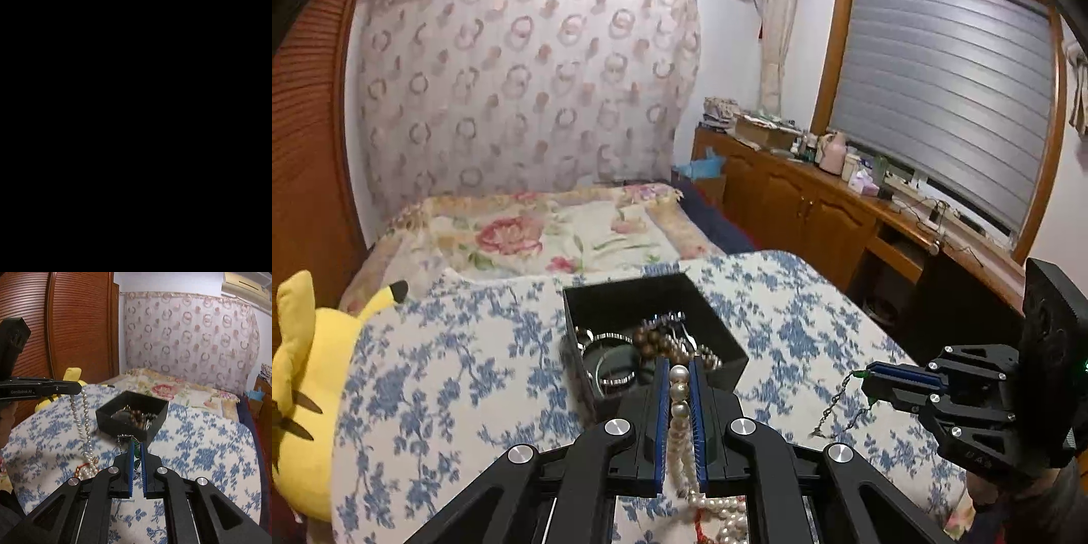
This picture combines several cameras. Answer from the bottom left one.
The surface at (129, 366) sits 237.7 centimetres from the camera.
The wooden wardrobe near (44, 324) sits 59.7 centimetres from the camera.
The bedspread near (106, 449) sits 25.4 centimetres from the camera.
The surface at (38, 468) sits 19.3 centimetres from the camera.
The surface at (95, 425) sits 32.1 centimetres from the camera.
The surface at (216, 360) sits 161.1 centimetres from the camera.
